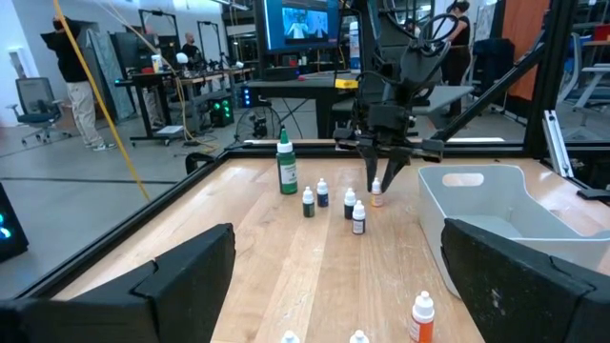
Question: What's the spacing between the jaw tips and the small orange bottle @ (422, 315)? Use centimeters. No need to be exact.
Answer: About 20 centimeters

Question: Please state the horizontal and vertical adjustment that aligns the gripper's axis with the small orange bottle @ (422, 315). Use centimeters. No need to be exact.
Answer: 9 centimeters to the right, then 15 centimeters down

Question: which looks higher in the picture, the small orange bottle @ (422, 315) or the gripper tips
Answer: The gripper tips

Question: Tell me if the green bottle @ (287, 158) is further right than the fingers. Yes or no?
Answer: No

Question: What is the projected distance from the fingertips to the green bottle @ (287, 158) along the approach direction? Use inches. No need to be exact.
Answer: About 17 inches

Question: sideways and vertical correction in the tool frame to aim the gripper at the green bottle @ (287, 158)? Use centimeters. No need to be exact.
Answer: 5 centimeters to the left, then 11 centimeters down

